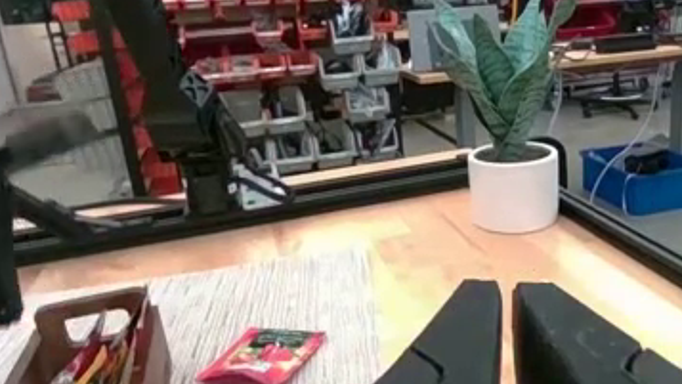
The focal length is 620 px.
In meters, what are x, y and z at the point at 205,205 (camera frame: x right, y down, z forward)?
(-0.150, 0.015, 0.742)

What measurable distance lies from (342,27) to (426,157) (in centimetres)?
175.6

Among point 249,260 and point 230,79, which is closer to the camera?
point 249,260

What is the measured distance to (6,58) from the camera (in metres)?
5.061

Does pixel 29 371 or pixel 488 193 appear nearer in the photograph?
pixel 29 371

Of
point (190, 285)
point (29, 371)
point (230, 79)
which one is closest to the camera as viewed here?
point (29, 371)

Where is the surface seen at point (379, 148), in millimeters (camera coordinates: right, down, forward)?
(174, -190, 2681)

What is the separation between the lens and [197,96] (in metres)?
0.684

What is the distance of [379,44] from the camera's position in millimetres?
2566

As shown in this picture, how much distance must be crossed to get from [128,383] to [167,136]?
1.188 ft

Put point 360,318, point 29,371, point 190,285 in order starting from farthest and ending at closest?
point 190,285 → point 360,318 → point 29,371

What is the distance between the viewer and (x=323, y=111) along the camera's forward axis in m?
2.759

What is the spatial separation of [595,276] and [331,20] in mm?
2187

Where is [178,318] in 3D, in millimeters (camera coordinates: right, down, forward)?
(-133, 106, 551)

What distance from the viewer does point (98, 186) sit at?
3415mm

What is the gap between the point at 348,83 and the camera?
256.7cm

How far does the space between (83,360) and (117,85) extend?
2.671m

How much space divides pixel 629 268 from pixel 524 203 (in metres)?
0.131

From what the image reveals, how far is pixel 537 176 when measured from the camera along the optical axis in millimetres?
611

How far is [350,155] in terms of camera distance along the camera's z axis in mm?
2694

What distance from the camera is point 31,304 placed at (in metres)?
0.622

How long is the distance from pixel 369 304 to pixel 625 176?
2.754 metres

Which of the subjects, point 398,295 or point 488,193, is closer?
point 398,295
